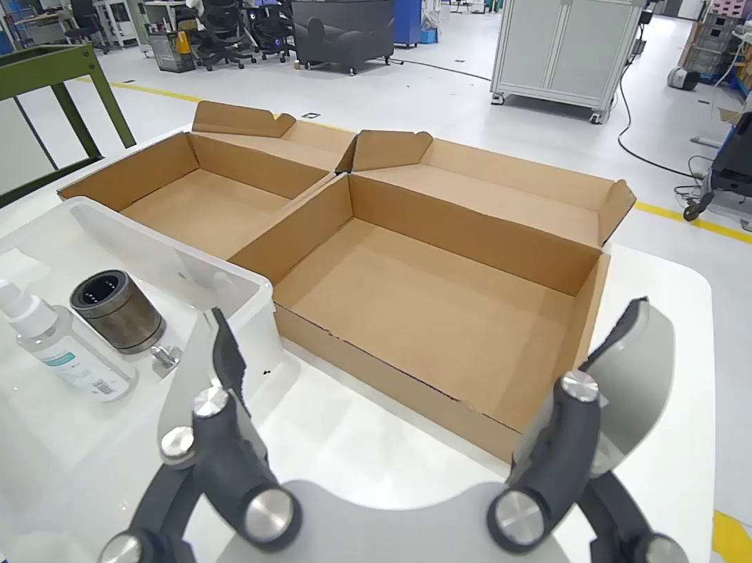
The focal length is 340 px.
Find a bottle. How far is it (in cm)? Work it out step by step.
Position in the image: (53, 335)
Endpoints: (40, 360), (73, 316)
Size in pixels = sqrt((73 - 40)**2 + (360 - 316)**2) = 55 px
True size ~ 4.0 cm
Distance from the camera = focal length * true size / size in pixels = 340 * 4.0 / 55 = 24.7 cm
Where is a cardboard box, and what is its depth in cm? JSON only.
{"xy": [444, 294], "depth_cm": 37.9}
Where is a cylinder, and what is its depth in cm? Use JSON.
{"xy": [109, 299], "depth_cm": 29.1}
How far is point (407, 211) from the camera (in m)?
0.429
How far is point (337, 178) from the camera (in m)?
0.430
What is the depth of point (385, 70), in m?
3.542
